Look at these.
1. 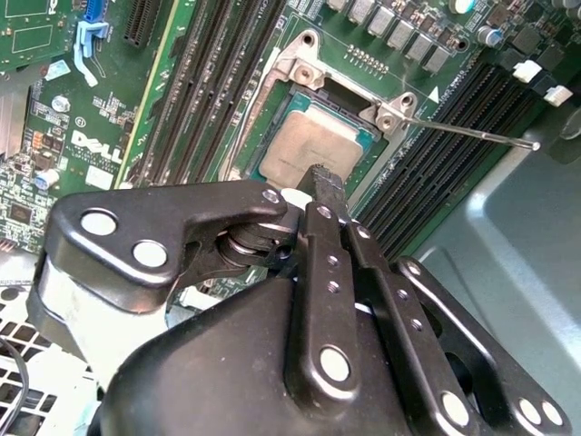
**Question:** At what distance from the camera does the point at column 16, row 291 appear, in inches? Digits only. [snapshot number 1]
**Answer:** 10.4

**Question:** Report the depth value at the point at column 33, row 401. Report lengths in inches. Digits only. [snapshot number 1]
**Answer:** 8.7

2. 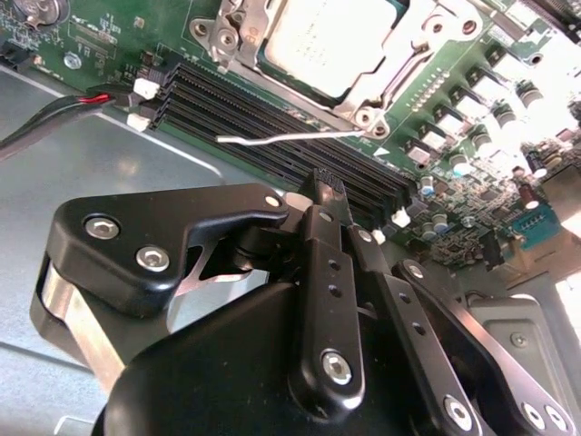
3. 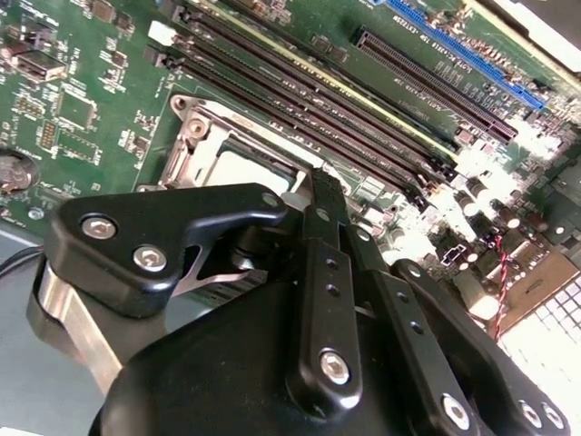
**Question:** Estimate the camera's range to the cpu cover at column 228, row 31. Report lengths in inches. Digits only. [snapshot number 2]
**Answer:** 5.8

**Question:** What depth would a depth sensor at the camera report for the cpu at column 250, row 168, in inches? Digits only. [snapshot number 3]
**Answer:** 7.1

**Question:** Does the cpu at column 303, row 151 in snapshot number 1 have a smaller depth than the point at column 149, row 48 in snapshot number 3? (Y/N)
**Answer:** N.

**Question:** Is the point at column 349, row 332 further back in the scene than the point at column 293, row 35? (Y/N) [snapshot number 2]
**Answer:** N.

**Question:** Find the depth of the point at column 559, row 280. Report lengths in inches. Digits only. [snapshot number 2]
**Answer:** 7.2

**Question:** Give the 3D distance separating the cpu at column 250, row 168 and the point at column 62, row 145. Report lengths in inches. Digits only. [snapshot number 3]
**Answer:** 4.0

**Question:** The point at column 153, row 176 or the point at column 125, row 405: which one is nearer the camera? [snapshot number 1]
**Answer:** point at column 125, row 405

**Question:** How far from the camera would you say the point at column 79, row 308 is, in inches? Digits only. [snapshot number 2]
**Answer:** 2.9

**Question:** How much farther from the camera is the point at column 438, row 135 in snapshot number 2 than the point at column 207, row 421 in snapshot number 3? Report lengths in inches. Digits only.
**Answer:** 4.5

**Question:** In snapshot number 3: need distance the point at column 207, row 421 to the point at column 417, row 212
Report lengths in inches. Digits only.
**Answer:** 6.9

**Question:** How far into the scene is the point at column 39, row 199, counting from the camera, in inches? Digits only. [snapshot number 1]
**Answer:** 8.0

